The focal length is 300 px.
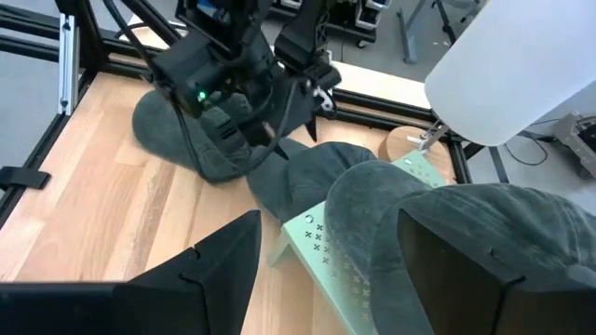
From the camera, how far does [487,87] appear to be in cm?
38.2

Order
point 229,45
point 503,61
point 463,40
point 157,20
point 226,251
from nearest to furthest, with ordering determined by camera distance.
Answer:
point 226,251
point 229,45
point 503,61
point 463,40
point 157,20

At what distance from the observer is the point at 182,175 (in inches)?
19.05

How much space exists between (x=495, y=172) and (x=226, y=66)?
2.115m

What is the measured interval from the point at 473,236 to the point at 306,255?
0.153m

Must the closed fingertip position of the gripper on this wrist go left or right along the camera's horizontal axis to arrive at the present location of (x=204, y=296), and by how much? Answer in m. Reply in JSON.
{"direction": "left", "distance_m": 0.029}

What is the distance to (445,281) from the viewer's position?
0.076 meters

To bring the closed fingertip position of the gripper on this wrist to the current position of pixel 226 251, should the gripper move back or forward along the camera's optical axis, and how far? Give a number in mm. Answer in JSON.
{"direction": "back", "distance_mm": 38}

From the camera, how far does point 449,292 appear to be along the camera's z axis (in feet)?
0.247

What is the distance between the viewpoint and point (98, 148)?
47.3 centimetres

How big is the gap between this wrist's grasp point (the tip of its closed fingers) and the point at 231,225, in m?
0.037

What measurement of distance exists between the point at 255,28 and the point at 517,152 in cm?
240.4

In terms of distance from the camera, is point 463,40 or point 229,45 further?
point 463,40

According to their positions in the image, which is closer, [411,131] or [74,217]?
[74,217]

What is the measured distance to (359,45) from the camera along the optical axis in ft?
7.402

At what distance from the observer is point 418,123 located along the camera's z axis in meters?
0.668

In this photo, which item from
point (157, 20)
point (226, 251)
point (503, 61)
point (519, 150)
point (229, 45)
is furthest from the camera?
point (519, 150)

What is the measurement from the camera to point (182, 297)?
50 mm

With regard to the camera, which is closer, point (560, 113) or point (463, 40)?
point (463, 40)

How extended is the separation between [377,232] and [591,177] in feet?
9.017

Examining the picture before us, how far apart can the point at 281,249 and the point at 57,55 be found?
1.759 ft

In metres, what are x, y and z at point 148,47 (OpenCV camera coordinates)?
(-0.297, -0.239, 0.583)

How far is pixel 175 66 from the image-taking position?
0.914 ft

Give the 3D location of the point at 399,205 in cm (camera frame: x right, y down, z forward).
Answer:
(9.5, 3.4, 28.2)

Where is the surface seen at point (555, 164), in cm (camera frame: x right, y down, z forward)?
(183.1, -3.7, 211.5)

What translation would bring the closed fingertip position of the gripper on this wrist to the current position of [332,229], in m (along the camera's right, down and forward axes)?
(0.024, 0.044, 0.202)

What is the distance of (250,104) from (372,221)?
0.193 m
